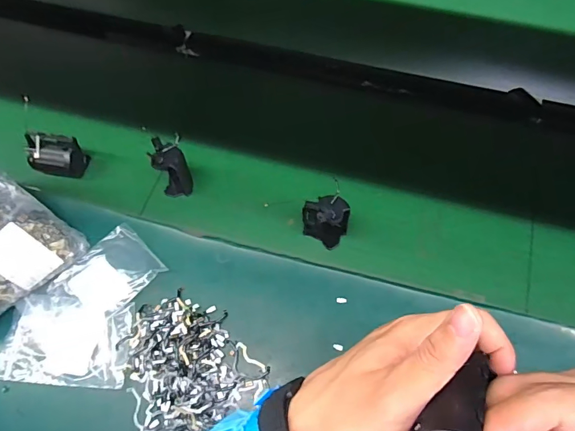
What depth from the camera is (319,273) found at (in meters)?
0.478

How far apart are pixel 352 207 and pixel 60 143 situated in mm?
394

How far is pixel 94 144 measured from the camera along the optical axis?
607mm

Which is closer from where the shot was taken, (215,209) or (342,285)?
(342,285)

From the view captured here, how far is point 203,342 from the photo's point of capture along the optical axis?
0.454 meters

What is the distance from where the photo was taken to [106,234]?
53.2 cm

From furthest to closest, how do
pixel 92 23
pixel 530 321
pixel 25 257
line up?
pixel 92 23, pixel 25 257, pixel 530 321

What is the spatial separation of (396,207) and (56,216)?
435 millimetres

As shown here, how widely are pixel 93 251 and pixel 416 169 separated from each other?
1.694 feet

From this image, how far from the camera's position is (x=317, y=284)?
0.475m

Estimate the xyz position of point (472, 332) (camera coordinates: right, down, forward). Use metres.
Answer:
(0.090, 0.057, 0.187)

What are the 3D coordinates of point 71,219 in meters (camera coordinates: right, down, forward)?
(-0.273, 0.007, 0.536)

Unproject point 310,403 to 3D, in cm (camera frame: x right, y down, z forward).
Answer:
(1.4, 10.9, 22.5)

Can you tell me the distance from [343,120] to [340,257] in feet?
0.929

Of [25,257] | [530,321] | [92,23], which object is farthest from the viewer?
[92,23]

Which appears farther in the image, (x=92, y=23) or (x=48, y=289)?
(x=92, y=23)

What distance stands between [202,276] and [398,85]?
43.3 centimetres

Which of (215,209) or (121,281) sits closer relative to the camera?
(121,281)

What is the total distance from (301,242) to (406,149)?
300mm

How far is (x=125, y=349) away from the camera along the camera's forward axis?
1.499 feet

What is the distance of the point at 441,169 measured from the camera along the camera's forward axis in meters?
0.684

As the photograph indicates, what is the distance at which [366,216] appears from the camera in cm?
53.4

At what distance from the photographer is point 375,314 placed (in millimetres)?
463
